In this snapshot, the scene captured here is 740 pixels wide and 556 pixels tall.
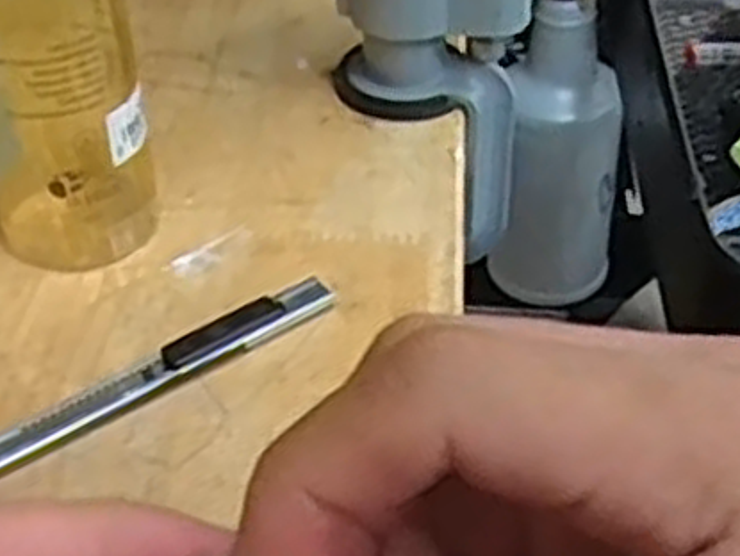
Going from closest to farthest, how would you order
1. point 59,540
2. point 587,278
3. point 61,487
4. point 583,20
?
1. point 59,540
2. point 61,487
3. point 583,20
4. point 587,278

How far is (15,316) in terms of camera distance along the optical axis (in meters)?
0.363

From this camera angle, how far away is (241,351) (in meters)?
0.347

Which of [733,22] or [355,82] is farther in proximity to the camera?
[733,22]

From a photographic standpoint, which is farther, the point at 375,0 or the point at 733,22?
the point at 733,22

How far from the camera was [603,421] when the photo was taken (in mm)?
159

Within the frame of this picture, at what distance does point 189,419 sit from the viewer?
33.1cm

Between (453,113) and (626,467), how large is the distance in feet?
0.971

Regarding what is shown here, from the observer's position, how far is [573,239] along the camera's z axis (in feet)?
2.793

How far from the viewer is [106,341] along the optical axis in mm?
354

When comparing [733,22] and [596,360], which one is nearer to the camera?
[596,360]

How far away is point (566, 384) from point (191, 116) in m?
0.306

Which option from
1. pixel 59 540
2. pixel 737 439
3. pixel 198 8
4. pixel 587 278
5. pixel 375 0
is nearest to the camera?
pixel 737 439

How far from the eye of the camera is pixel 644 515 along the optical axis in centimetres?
15.8

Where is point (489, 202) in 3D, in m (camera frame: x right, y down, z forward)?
(0.046, -0.029, 0.473)

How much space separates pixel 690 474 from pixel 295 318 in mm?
212

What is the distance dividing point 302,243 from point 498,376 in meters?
0.230

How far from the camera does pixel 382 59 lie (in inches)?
17.46

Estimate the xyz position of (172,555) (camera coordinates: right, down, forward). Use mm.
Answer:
(-30, 42, 186)

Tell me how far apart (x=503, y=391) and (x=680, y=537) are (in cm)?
2.8

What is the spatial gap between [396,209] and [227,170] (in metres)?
0.062

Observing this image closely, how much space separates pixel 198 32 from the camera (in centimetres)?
49.6

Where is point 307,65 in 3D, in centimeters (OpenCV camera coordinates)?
(-2.4, -8.1, 46.6)
